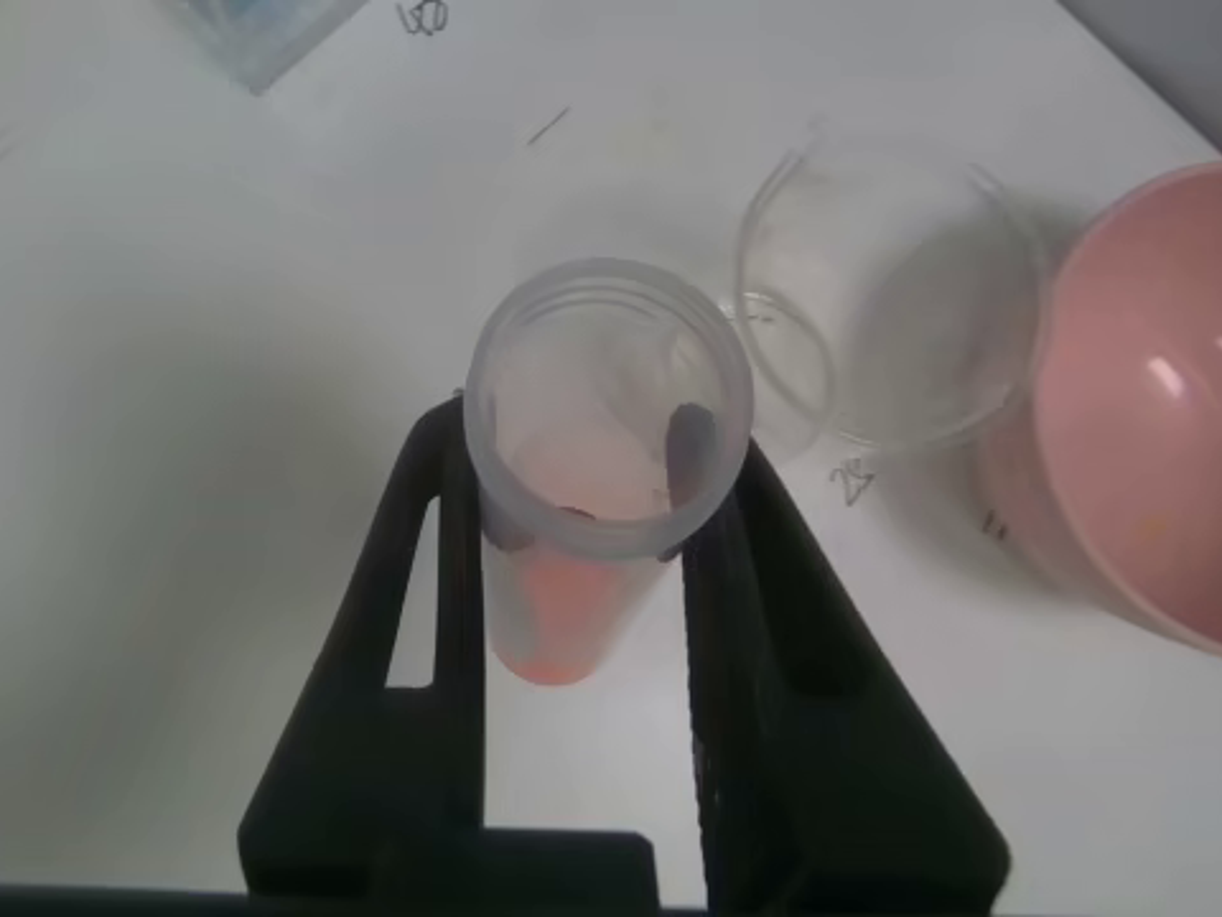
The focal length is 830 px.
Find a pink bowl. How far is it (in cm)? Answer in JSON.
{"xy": [1157, 462], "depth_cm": 29.3}
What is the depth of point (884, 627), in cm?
29.4
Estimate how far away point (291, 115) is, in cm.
30.0
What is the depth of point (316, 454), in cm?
28.7
